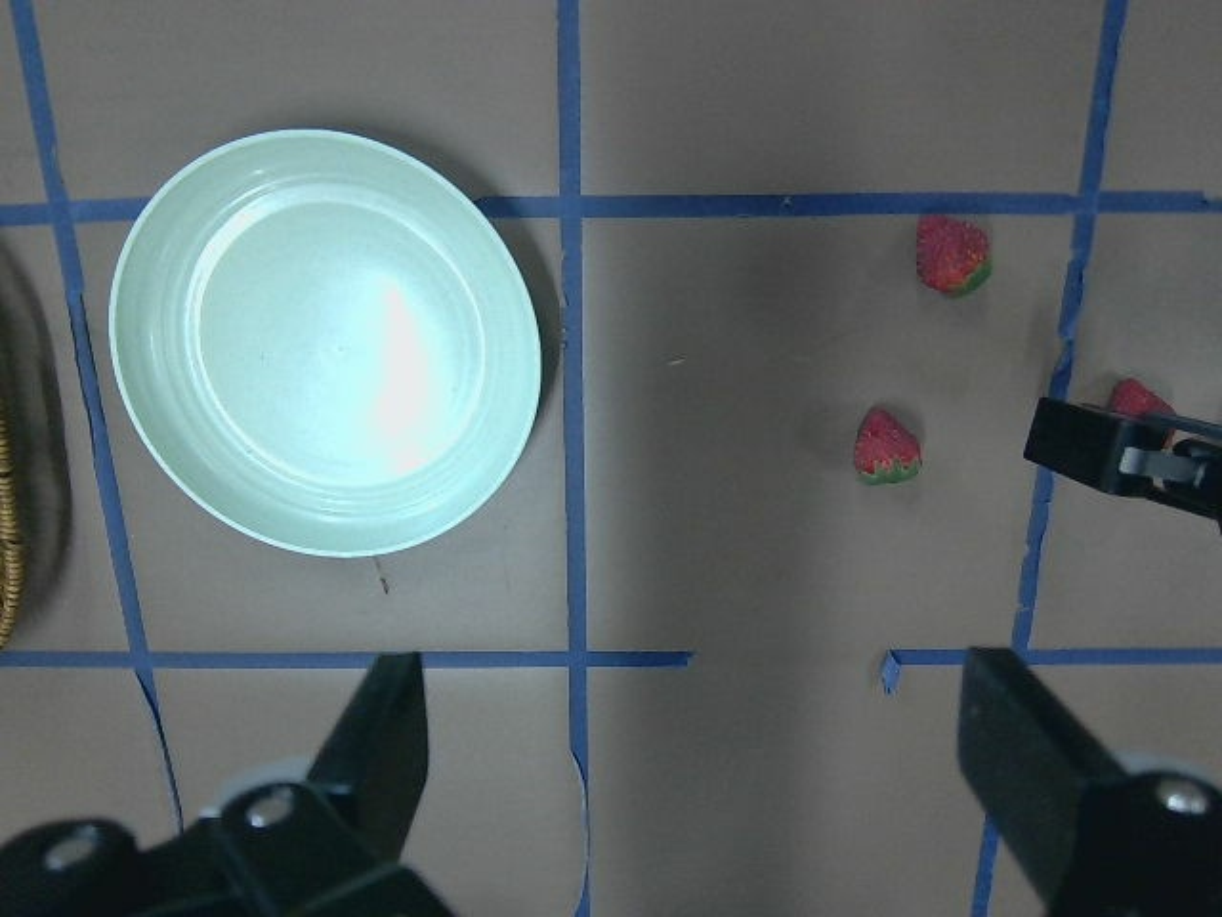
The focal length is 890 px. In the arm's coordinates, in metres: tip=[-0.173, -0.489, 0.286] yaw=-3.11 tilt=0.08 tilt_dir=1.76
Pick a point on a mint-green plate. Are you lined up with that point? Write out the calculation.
Mint-green plate: at (325, 333)
Where the gripper would land: (654, 370)
Error right in the image: about -0.156 m
Error up in the image: about 0.022 m
Image right, in the arm's axes = (cos(yaw), sin(yaw)) = (cos(-3.11), sin(-3.11)) = (-1.000, -0.032)
Image up, in the arm's axes = (-sin(yaw), cos(yaw)) = (0.032, -1.000)
Move = error right * image right + error up * image up = -0.156 * (-1.000, -0.032) + 0.022 * (0.032, -1.000) = (0.157, -0.017) m
Goal = tip + move = (-0.173, -0.489) + (0.157, -0.017) = (-0.016, -0.506) m
Distance to move = sqrt(0.157^2 + (-0.017)^2) = 0.158 m
Lined up (within 0.02 m)? 0.158 >= 0.02, so no
